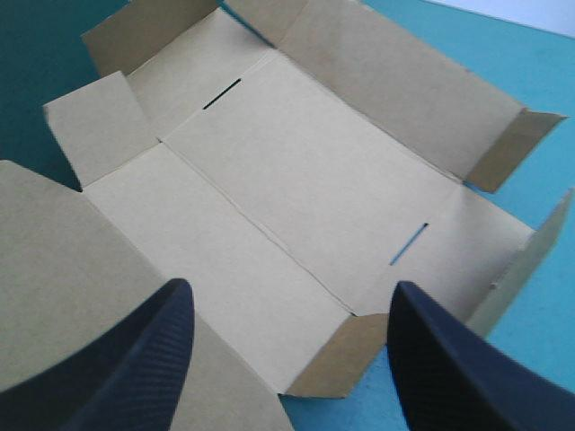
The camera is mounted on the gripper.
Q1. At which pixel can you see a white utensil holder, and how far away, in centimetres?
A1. I can't answer that: there isn't a white utensil holder in the photo.

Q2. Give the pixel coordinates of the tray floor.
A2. (305, 171)

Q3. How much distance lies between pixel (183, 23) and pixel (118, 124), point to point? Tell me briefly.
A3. Approximately 16.1 centimeters.

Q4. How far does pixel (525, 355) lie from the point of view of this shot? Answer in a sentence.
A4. Its depth is about 40.8 centimeters.

